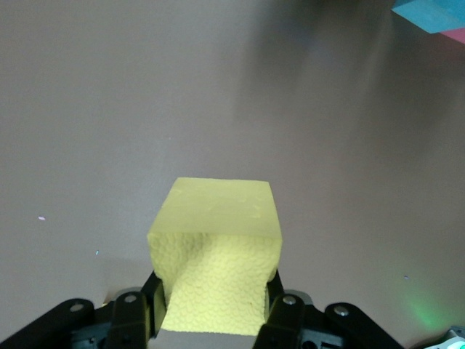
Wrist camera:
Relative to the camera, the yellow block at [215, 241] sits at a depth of 0.13 m.
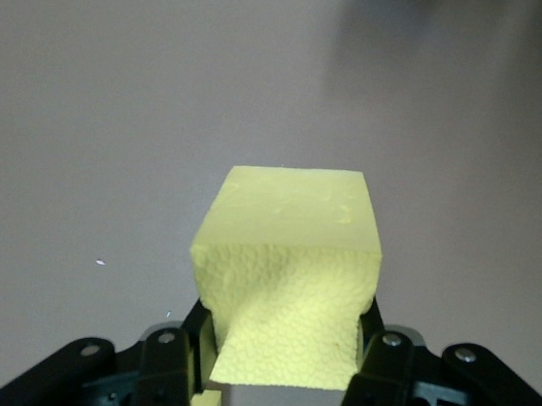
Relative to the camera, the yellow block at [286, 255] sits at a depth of 0.13 m.
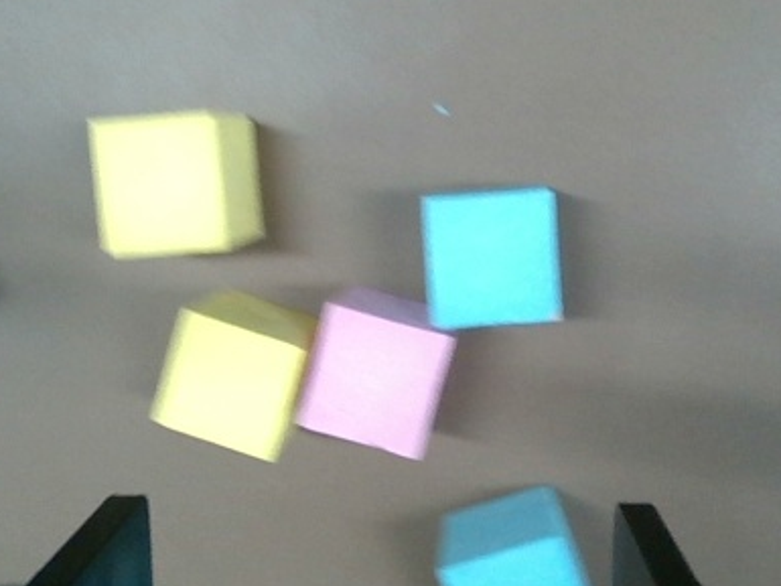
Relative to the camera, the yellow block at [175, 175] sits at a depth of 0.37 m.
